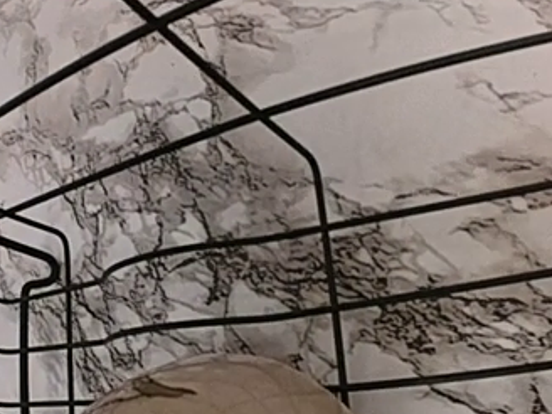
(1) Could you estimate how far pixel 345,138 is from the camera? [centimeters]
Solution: 23.2
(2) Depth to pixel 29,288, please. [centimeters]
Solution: 30.9
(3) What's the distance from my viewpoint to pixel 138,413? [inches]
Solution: 5.5
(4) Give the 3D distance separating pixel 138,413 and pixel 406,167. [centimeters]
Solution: 13.2
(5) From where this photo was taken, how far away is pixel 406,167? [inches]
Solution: 8.5
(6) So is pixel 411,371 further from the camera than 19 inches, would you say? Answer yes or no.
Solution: no
